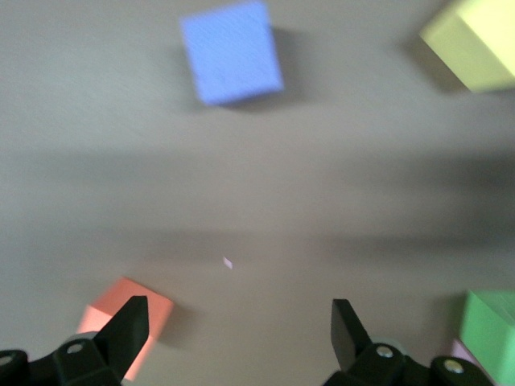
Q: If the arm swaps the places of the yellow block at (475, 41) and the purple block at (232, 52), which way does the purple block at (232, 52) travel in the image, left or right?
A: right
Q: If the green block at (491, 330) were mistakenly moved to exactly where the orange block at (157, 309) is, would it shift to the right or left?
A: left
Q: Would the purple block at (232, 52) have to move rightward in the image to sit directly above or below the green block at (491, 330)?
A: yes
Q: Which way should the camera pan to push the yellow block at (475, 41) out of the frame as quickly as possible: left or right?
A: left
Q: Suppose the orange block at (157, 309) moved straight down the image without any sideways drift. Would it end up in the right half of the frame?
A: no
